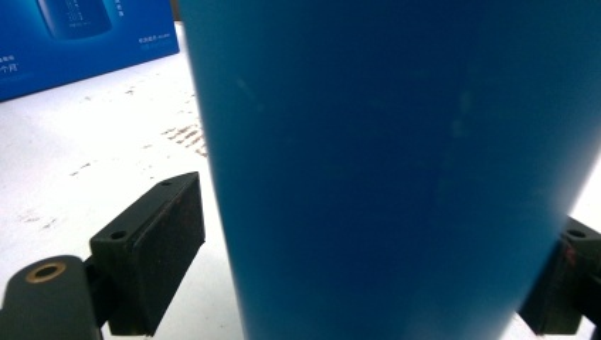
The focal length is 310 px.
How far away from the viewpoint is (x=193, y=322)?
13.3cm

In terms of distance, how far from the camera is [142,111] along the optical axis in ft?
0.994

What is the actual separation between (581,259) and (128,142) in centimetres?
28.2

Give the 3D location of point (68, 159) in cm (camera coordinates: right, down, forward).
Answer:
(-17.9, -0.8, 23.6)

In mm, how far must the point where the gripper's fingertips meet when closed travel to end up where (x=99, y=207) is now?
157

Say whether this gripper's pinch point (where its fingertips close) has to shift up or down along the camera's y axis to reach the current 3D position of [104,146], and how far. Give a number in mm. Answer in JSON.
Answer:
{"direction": "up", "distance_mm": 25}

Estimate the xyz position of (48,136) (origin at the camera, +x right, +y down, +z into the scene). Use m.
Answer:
(-0.217, -0.028, 0.264)

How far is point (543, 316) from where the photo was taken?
0.068 meters

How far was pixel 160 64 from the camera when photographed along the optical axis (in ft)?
1.375

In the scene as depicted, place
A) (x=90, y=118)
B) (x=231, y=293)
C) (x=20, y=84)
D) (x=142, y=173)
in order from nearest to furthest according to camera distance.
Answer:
(x=231, y=293)
(x=142, y=173)
(x=90, y=118)
(x=20, y=84)

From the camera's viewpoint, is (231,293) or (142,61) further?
(142,61)

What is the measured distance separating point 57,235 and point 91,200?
0.100 feet

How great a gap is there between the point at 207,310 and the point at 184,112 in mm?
212

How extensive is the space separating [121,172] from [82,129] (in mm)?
92

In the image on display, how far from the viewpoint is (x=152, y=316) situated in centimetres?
6.9

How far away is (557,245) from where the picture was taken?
0.211 feet

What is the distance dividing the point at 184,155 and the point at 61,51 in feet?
0.793

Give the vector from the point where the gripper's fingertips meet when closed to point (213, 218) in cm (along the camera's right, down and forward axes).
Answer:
(-6.1, 2.3, 7.2)

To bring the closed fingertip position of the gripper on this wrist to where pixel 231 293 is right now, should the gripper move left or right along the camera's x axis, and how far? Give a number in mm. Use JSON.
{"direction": "left", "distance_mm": 41}

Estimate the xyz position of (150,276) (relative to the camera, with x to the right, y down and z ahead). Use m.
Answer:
(-0.033, 0.024, 0.068)

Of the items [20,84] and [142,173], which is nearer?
[142,173]

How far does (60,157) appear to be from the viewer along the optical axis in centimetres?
23.7

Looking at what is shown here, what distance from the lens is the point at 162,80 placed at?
0.372 meters

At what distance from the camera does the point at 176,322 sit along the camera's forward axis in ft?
0.438

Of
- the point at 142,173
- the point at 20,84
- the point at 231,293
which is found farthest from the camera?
the point at 20,84

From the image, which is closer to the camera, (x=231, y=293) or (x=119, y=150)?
(x=231, y=293)

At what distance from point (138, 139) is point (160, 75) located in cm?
16.1
